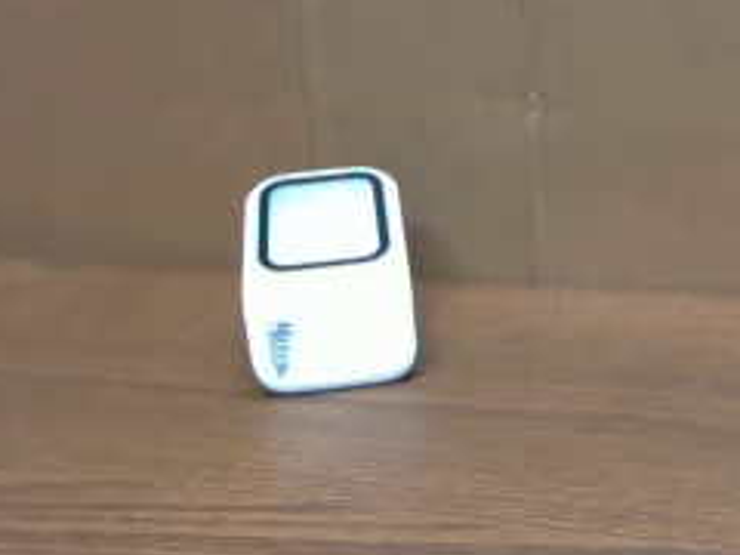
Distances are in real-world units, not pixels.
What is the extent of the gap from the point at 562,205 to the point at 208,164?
0.255 m

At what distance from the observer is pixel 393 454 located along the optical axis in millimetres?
482

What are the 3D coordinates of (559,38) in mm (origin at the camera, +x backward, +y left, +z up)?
(-588, -113, 141)

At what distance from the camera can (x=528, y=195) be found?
0.635 m

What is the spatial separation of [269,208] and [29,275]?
272 mm

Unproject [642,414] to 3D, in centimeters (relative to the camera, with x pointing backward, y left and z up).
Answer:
(-48.7, -13.7, -6.9)

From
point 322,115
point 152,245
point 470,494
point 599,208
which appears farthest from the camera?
point 152,245

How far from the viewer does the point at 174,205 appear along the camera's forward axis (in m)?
0.748

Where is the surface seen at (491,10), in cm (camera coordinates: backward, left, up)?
(-59.8, -7.4, 15.8)

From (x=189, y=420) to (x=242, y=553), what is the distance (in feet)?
0.415

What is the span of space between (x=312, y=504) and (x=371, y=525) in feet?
0.111

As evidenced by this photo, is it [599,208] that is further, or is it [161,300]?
[161,300]

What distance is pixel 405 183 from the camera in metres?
0.666

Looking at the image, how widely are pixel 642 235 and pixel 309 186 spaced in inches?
8.17

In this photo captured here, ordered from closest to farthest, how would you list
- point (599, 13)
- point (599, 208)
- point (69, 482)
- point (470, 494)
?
point (470, 494) → point (69, 482) → point (599, 13) → point (599, 208)

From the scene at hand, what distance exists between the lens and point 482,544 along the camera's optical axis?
0.409 metres

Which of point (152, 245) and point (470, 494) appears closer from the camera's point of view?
point (470, 494)

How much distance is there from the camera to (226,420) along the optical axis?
0.531 m

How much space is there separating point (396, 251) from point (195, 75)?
234 mm

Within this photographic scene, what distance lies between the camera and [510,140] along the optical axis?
626mm

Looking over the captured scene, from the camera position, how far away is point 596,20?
576 millimetres

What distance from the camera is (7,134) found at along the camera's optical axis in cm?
78.3

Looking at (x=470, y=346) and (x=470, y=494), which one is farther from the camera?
(x=470, y=346)
